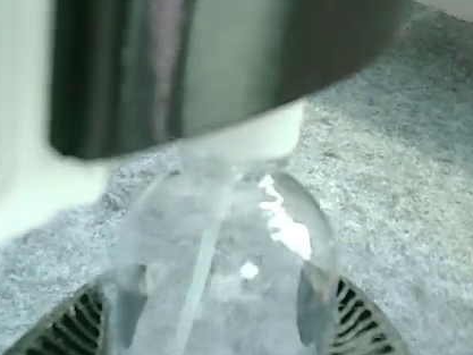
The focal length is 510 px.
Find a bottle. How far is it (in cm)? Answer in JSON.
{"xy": [224, 277], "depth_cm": 9.3}
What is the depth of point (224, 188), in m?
0.094
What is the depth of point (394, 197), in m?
0.269
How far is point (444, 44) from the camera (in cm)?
37.7
